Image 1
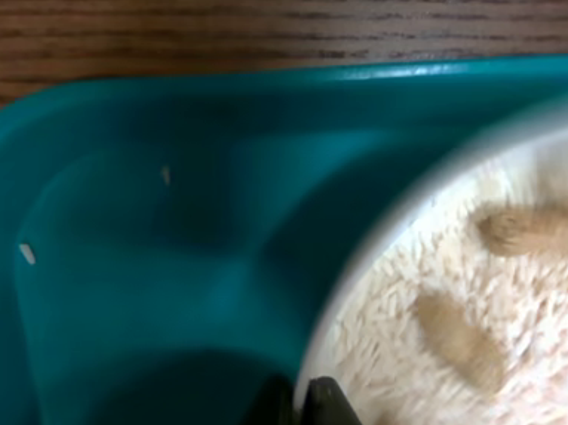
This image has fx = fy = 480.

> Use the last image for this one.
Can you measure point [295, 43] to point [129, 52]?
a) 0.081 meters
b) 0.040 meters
b) 0.040 meters
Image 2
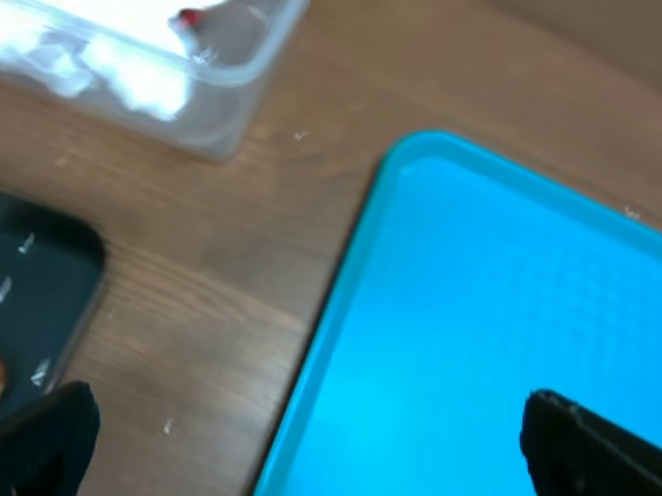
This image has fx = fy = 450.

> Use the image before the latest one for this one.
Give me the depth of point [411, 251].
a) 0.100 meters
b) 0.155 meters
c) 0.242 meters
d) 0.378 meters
a) 0.100 meters
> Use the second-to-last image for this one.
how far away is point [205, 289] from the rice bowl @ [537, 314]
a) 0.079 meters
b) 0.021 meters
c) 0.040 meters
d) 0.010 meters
a) 0.079 meters
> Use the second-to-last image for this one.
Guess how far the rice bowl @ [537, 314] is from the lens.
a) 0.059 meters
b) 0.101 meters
b) 0.101 meters
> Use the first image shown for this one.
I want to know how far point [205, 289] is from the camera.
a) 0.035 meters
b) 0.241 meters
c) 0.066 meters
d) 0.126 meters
d) 0.126 meters
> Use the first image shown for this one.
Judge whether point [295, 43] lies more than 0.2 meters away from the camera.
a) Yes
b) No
b) No
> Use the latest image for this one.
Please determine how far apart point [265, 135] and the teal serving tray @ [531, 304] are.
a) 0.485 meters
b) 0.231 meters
b) 0.231 meters
